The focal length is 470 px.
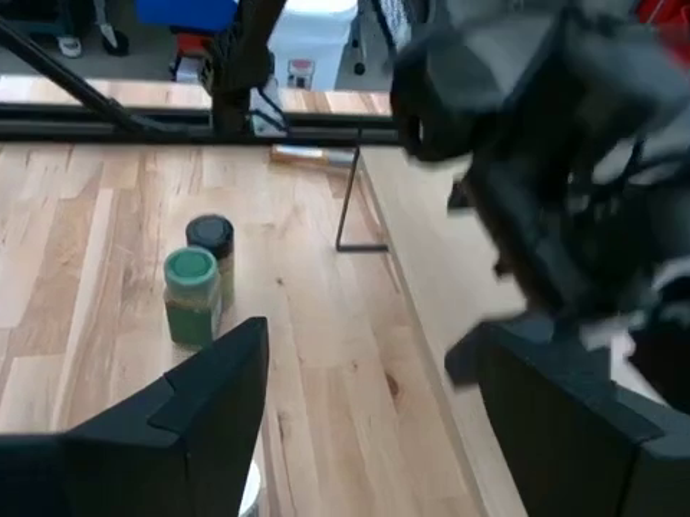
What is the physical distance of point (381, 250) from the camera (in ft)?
1.994

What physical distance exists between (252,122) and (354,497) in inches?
21.54

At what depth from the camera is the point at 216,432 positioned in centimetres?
6.9

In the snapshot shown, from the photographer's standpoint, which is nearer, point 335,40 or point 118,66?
point 335,40

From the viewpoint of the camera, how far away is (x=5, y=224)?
1.736ft

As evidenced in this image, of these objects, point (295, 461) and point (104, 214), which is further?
point (104, 214)

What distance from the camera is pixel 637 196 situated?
220mm

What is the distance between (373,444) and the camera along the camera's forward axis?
1.413ft

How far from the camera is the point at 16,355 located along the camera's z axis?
0.425 meters

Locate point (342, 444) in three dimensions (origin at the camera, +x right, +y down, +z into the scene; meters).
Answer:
(-0.002, 0.171, 0.426)

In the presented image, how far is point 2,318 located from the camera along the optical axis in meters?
0.448

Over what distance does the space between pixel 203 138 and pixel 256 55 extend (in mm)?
176

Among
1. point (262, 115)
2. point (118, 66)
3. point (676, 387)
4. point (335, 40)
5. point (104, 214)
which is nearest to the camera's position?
point (676, 387)

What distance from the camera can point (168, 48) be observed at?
242.2cm

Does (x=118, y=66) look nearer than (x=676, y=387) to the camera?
No

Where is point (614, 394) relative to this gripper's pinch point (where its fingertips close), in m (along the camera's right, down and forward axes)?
(0.035, 0.002, -0.036)

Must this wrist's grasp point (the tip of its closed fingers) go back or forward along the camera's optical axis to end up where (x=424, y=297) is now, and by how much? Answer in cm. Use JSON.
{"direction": "forward", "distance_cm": 25.9}

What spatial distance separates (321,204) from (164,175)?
0.719 ft

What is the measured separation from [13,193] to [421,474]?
1.886 ft

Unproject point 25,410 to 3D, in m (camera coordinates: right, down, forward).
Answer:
(-0.279, 0.132, 0.394)

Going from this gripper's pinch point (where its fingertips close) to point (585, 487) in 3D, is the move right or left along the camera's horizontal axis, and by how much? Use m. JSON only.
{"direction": "right", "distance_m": 0.028}

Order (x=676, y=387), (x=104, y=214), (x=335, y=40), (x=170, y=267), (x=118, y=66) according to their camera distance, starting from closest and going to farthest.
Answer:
(x=676, y=387)
(x=170, y=267)
(x=104, y=214)
(x=335, y=40)
(x=118, y=66)

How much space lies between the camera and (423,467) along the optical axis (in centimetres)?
42.5

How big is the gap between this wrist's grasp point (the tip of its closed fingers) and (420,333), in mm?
248

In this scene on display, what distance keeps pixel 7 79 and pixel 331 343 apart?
2.232 feet

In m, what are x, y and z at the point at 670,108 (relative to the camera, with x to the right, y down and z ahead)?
(0.145, -0.067, 0.212)

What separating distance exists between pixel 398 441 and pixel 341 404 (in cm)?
6.4
